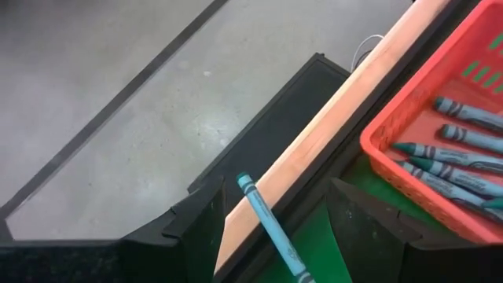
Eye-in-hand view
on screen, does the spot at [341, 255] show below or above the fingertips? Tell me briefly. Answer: In the camera image, the spot at [341, 255] is below the fingertips.
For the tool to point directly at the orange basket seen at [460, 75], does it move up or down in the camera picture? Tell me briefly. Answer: Up in the wrist-cam view.
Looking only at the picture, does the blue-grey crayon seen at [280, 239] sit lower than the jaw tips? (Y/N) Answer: Y.
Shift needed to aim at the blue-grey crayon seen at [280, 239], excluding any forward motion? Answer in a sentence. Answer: The move is 6mm to the right and 50mm down.
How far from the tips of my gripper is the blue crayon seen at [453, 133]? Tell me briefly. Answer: Something like 131mm.
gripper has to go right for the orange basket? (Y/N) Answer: Y
